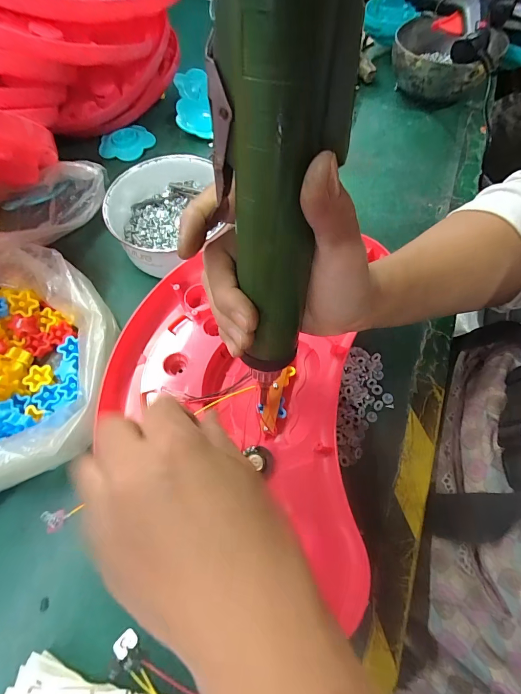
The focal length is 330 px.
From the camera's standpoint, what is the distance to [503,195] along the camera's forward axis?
27.1 cm

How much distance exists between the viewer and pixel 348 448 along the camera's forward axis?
29.4 cm

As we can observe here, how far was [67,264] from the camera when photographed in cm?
34.6

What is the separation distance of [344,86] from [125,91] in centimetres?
46.7

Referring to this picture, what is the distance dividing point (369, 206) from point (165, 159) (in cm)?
25.9

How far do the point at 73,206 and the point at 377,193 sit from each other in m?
0.38

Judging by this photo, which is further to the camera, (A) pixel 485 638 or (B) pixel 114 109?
(B) pixel 114 109

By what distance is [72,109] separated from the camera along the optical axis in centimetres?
43.8

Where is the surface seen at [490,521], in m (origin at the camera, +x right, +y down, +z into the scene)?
(0.157, 0.119, 0.229)

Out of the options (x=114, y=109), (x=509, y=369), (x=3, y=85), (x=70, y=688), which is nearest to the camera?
(x=70, y=688)

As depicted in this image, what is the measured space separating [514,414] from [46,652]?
1.242ft

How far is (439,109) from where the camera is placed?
51.5 cm

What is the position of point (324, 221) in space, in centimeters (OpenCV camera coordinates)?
(2.7, -5.3, 14.1)

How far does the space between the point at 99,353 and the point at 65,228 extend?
0.17 meters

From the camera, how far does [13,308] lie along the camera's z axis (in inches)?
13.17

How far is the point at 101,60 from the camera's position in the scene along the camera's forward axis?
379mm

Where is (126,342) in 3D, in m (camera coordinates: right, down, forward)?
(-0.123, -0.004, 0.307)

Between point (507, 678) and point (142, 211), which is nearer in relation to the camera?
point (507, 678)

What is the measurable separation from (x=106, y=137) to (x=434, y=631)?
2.218 ft

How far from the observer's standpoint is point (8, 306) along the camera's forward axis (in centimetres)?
33.2

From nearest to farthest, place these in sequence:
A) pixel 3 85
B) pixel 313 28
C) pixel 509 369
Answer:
pixel 313 28 → pixel 509 369 → pixel 3 85

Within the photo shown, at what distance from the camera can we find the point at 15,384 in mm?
313

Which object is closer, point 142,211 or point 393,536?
point 393,536
